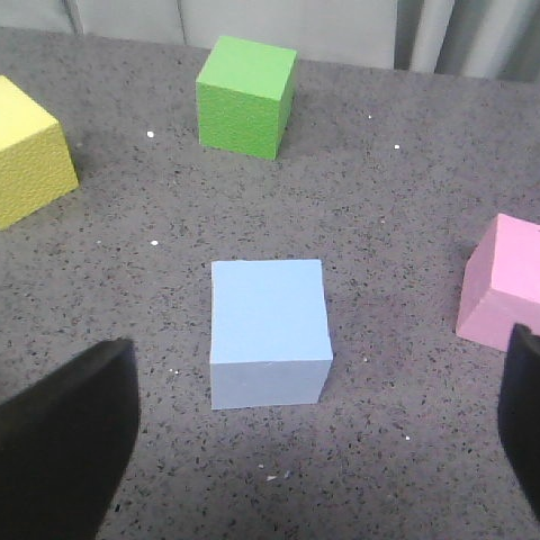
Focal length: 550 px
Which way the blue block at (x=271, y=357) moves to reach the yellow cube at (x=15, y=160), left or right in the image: left.
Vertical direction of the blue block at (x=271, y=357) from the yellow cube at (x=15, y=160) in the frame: down
